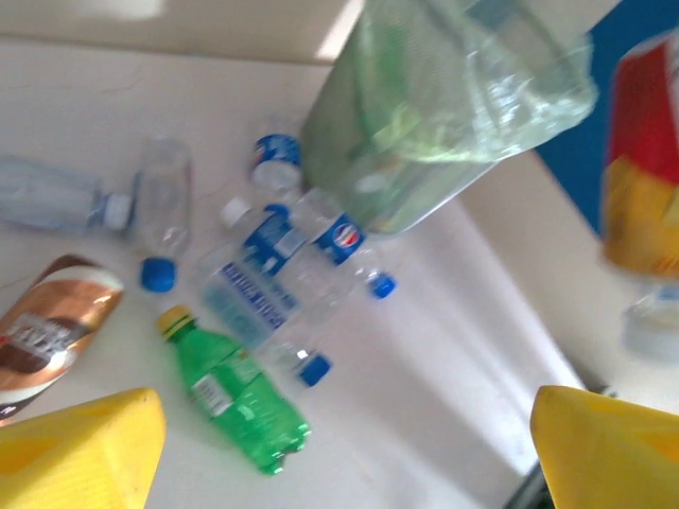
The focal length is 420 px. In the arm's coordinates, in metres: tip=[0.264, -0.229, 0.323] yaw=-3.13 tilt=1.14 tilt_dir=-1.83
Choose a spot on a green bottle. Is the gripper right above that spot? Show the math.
Green bottle: at (233, 390)
Where the gripper would land: (146, 508)
Error right in the picture ~ 0.039 m
Error up in the picture ~ 0.079 m
Picture right, in the arm's axes = (cos(yaw), sin(yaw)) = (cos(-3.13), sin(-3.13)) = (-1.000, -0.012)
Picture up, in the arm's axes = (-sin(yaw), cos(yaw)) = (0.012, -1.000)
Move = error right * picture right + error up * picture up = 0.039 * (-1.000, -0.012) + 0.079 * (0.012, -1.000) = (-0.038, -0.079) m
Target = tip + move = (0.264, -0.229) + (-0.038, -0.079) = (0.226, -0.308) m
Distance to move = sqrt((-0.038)**2 + (-0.079)**2) = 0.088 m
Lined up (within 0.02 m)? 0.088 >= 0.02, so no
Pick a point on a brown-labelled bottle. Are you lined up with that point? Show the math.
Brown-labelled bottle: at (53, 330)
Where the gripper would land: (146, 508)
Error right in the picture ~ -0.096 m
Error up in the picture ~ 0.100 m
Picture right, in the arm's axes = (cos(yaw), sin(yaw)) = (cos(-3.13), sin(-3.13)) = (-1.000, -0.012)
Picture up, in the arm's axes = (-sin(yaw), cos(yaw)) = (0.012, -1.000)
Move = error right * picture right + error up * picture up = -0.096 * (-1.000, -0.012) + 0.100 * (0.012, -1.000) = (0.097, -0.099) m
Target = tip + move = (0.264, -0.229) + (0.097, -0.099) = (0.361, -0.328) m
Distance to move = sqrt(0.097**2 + (-0.099)**2) = 0.139 m
Lined up (within 0.02 m)? 0.139 >= 0.02, so no
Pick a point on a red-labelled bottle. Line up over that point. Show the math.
Red-labelled bottle: at (642, 180)
Where the gripper would land: (146, 508)
Error right in the picture ~ 0.115 m
Error up in the picture ~ 0.094 m
Picture right, in the arm's axes = (cos(yaw), sin(yaw)) = (cos(-3.13), sin(-3.13)) = (-1.000, -0.012)
Picture up, in the arm's axes = (-sin(yaw), cos(yaw)) = (0.012, -1.000)
Move = error right * picture right + error up * picture up = 0.115 * (-1.000, -0.012) + 0.094 * (0.012, -1.000) = (-0.114, -0.095) m
Target = tip + move = (0.264, -0.229) + (-0.114, -0.095) = (0.150, -0.324) m
Distance to move = sqrt((-0.114)**2 + (-0.095)**2) = 0.148 m
Lined up already (within 0.02 m)? 0.148 >= 0.02, so no
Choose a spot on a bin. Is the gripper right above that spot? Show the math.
Bin: at (456, 94)
Where the gripper would land: (146, 508)
Error right in the picture ~ 0.145 m
Error up in the picture ~ 0.298 m
Picture right, in the arm's axes = (cos(yaw), sin(yaw)) = (cos(-3.13), sin(-3.13)) = (-1.000, -0.012)
Picture up, in the arm's axes = (-sin(yaw), cos(yaw)) = (0.012, -1.000)
Move = error right * picture right + error up * picture up = 0.145 * (-1.000, -0.012) + 0.298 * (0.012, -1.000) = (-0.141, -0.300) m
Target = tip + move = (0.264, -0.229) + (-0.141, -0.300) = (0.123, -0.529) m
Distance to move = sqrt((-0.141)**2 + (-0.300)**2) = 0.331 m
Lined up (within 0.02 m)? 0.331 >= 0.02, so no
